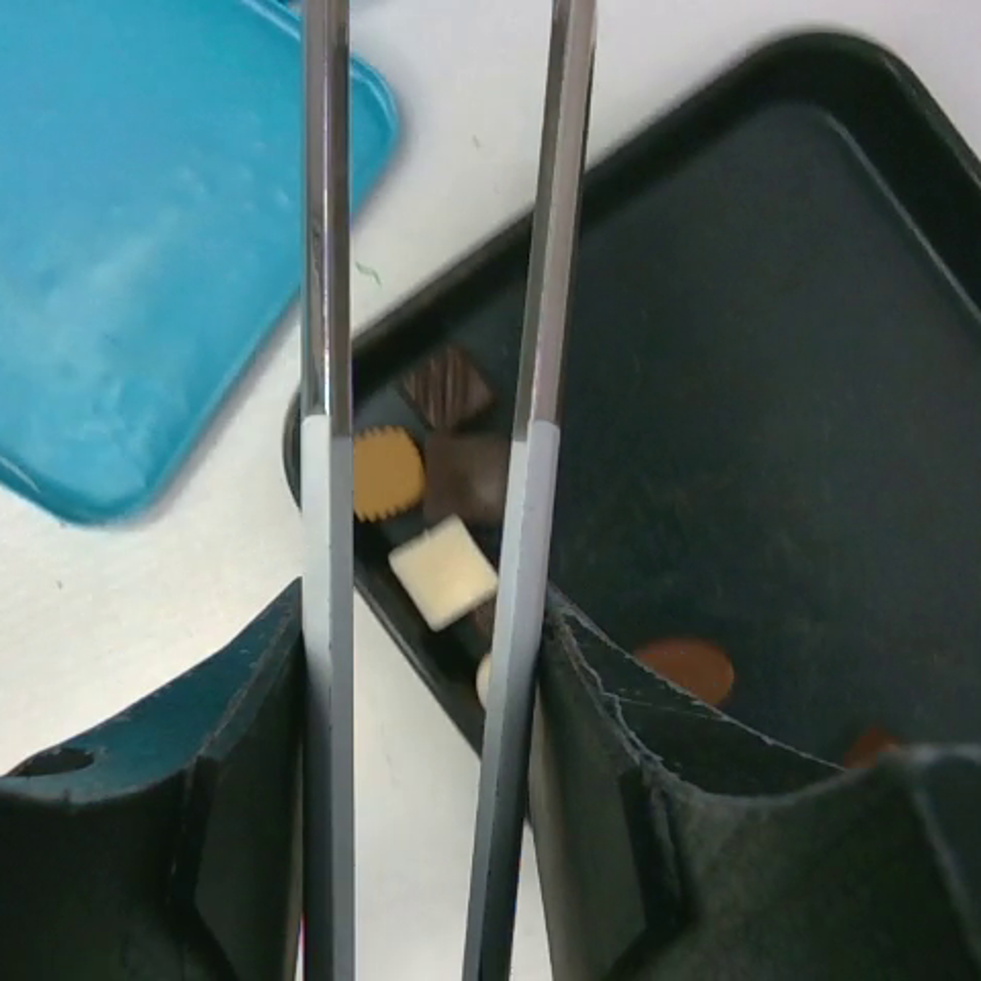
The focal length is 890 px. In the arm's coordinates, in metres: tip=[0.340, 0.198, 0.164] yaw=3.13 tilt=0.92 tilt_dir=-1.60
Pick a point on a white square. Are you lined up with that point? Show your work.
White square: at (444, 571)
Going straight down, the gripper lands at: (420, 559)
Gap right in the image ~ 0.008 m
Gap up in the image ~ -0.004 m
Image right, in the arm's axes = (cos(yaw), sin(yaw)) = (cos(3.13), sin(3.13)) = (-1.000, 0.012)
Image up, in the arm's axes = (-sin(yaw), cos(yaw)) = (-0.012, -1.000)
Move = gap right * image right + gap up * image up = 0.008 * (-1.000, 0.012) + (-0.004) * (-0.012, -1.000) = (-0.008, 0.004) m
Target = tip + move = (0.340, 0.198) + (-0.008, 0.004) = (0.332, 0.202) m
Distance to move = sqrt((-0.008)**2 + 0.004**2) = 0.009 m
Lined up (within 0.02 m)? 0.009 < 0.02, so yes
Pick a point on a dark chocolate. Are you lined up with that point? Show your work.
Dark chocolate: at (444, 387)
Going straight down, the gripper lands at: (420, 559)
Gap right in the image ~ 0.008 m
Gap up in the image ~ 0.055 m
Image right, in the arm's axes = (cos(yaw), sin(yaw)) = (cos(3.13), sin(3.13)) = (-1.000, 0.012)
Image up, in the arm's axes = (-sin(yaw), cos(yaw)) = (-0.012, -1.000)
Move = gap right * image right + gap up * image up = 0.008 * (-1.000, 0.012) + 0.055 * (-0.012, -1.000) = (-0.009, -0.055) m
Target = tip + move = (0.340, 0.198) + (-0.009, -0.055) = (0.331, 0.143) m
Distance to move = sqrt((-0.009)**2 + (-0.055)**2) = 0.056 m
Lined up (within 0.02 m)? 0.056 >= 0.02, so no
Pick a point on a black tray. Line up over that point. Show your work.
Black tray: at (890, 495)
Going straight down, the gripper lands at: (420, 559)
Gap right in the image ~ 0.161 m
Gap up in the image ~ 0.020 m
Image right, in the arm's axes = (cos(yaw), sin(yaw)) = (cos(3.13), sin(3.13)) = (-1.000, 0.012)
Image up, in the arm's axes = (-sin(yaw), cos(yaw)) = (-0.012, -1.000)
Move = gap right * image right + gap up * image up = 0.161 * (-1.000, 0.012) + 0.020 * (-0.012, -1.000) = (-0.161, -0.018) m
Target = tip + move = (0.340, 0.198) + (-0.161, -0.018) = (0.179, 0.180) m
Distance to move = sqrt((-0.161)**2 + (-0.018)**2) = 0.162 m
Already lined up (within 0.02 m)? 0.162 >= 0.02, so no
